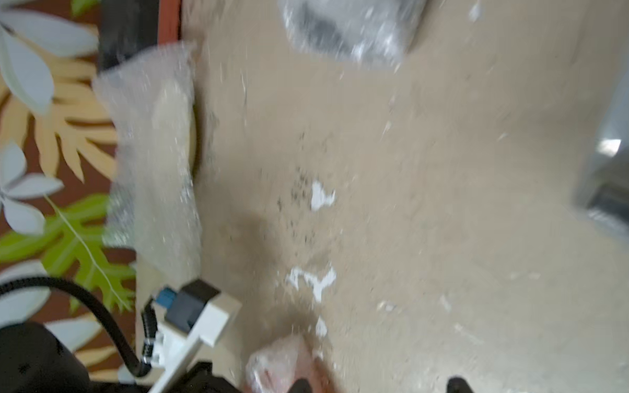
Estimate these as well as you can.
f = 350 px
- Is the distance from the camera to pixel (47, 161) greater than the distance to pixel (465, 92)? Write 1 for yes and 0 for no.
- 1
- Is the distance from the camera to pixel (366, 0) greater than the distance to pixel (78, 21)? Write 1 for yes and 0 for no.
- 0
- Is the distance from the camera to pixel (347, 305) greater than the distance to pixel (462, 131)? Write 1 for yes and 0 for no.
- 1
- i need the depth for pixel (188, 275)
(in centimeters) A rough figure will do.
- 51 cm.
